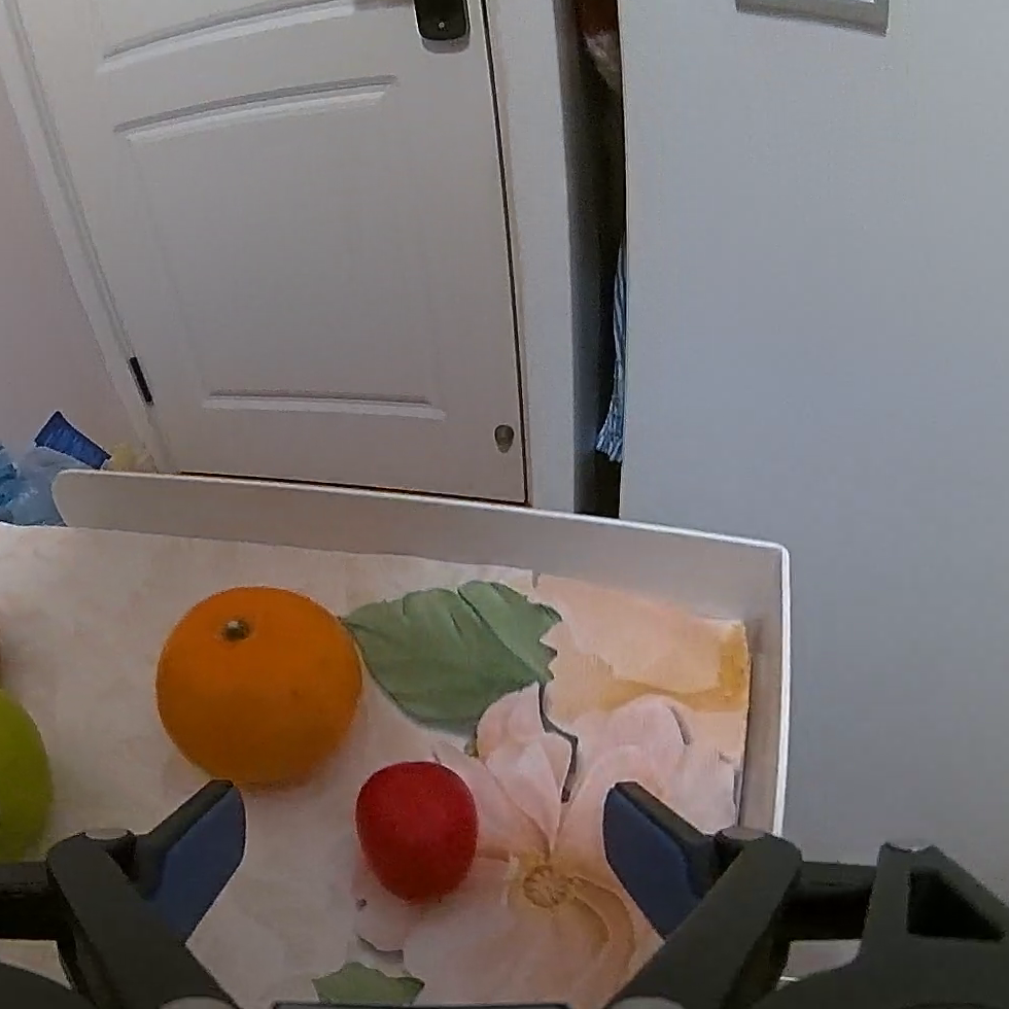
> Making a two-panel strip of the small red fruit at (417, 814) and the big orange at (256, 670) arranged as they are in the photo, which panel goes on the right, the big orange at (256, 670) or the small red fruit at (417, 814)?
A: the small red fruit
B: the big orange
A
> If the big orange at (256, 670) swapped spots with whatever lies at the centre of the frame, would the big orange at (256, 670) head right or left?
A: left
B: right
B
